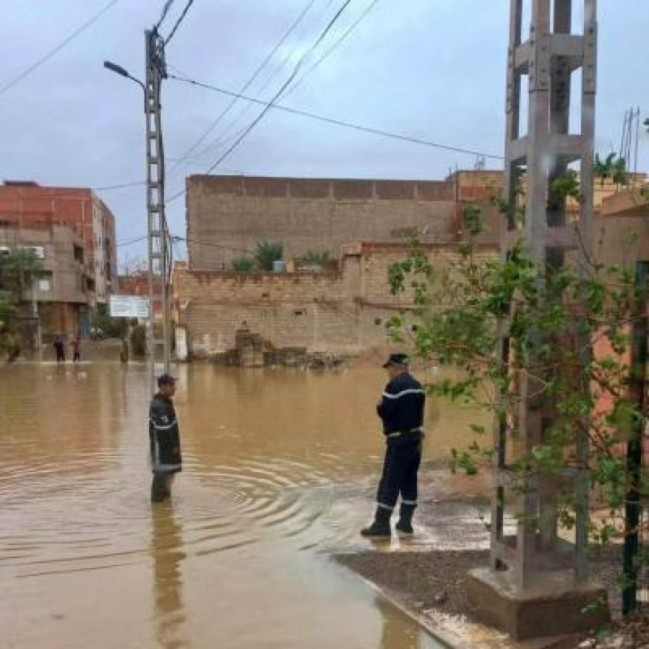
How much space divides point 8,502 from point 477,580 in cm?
597

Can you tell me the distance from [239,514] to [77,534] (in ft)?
5.27

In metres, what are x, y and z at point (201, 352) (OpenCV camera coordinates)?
(-5.26, 1.20, 34.44)

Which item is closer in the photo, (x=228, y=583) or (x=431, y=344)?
(x=431, y=344)

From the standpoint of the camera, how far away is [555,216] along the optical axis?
184 inches

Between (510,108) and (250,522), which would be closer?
(510,108)

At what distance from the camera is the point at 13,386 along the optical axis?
82.3 ft

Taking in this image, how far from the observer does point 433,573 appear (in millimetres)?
5715

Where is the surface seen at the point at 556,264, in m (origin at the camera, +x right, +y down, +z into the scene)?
(1.33, -0.34, 4.61)

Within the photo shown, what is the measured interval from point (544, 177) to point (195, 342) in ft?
102

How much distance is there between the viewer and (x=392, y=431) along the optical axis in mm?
7180

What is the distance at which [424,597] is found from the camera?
5246mm

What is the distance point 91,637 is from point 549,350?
317 cm

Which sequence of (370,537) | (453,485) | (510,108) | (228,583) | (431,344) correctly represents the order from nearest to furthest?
(431,344) < (510,108) < (228,583) < (370,537) < (453,485)

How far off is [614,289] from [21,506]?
23.0 feet

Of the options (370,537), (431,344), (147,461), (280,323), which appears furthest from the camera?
(280,323)

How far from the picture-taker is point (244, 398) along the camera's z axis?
68.1 ft

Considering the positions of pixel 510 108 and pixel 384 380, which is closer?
pixel 510 108

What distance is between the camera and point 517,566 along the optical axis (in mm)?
4523

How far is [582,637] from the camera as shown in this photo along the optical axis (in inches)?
169

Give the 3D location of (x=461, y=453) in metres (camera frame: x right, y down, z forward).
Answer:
(0.68, 0.64, 4.00)

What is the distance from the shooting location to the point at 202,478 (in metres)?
10.3

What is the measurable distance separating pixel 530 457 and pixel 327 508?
467cm
